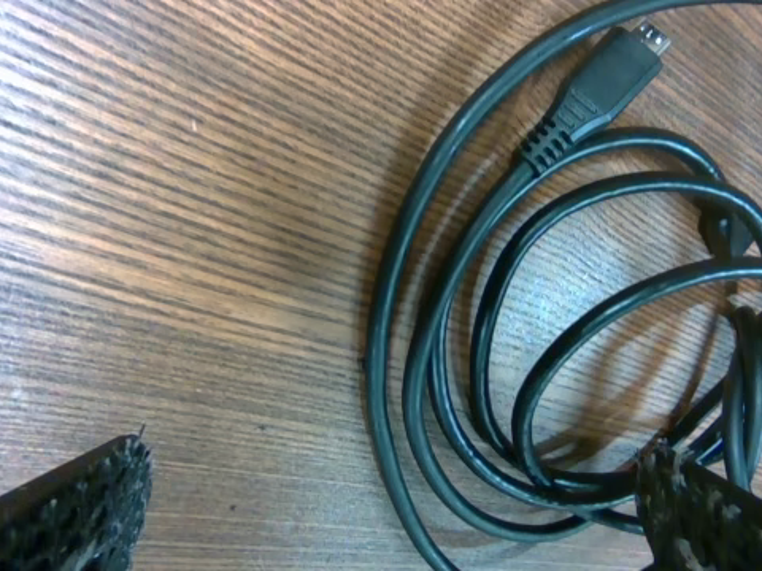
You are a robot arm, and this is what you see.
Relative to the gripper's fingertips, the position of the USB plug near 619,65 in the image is higher.
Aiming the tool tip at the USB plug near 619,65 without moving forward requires 0.052 m right and 0.066 m up.
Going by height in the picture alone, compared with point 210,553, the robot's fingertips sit higher.
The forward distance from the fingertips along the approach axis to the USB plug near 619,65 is 0.061 m.
